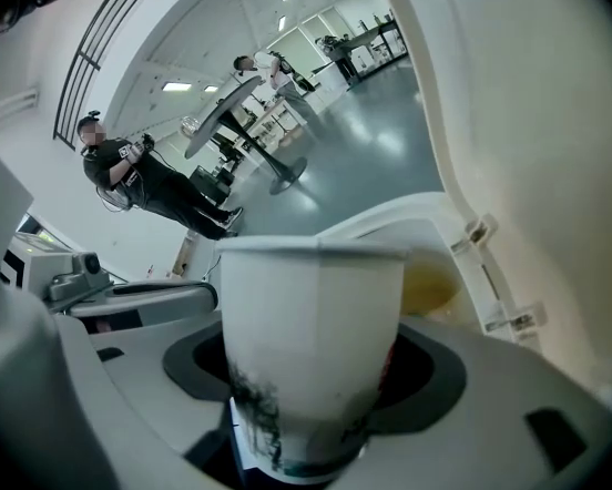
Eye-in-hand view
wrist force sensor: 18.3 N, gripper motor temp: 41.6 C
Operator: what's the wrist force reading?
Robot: 18.3 N
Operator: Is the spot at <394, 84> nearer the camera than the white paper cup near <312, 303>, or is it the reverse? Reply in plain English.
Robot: The white paper cup near <312, 303>, by the look of it.
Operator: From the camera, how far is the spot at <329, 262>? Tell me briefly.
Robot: Close to 6.2 cm.
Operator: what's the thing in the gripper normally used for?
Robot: holding drinks
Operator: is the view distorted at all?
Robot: Yes, it has strong wide-angle distortion and the room looks tilted.
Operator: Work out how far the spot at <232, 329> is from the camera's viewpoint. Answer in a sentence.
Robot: I'd estimate 7.3 cm.
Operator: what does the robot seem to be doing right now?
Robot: It's holding a paper cup near an open white container, maybe to drop it in.
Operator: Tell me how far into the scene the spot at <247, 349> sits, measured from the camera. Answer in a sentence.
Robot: Its depth is about 7.0 cm.
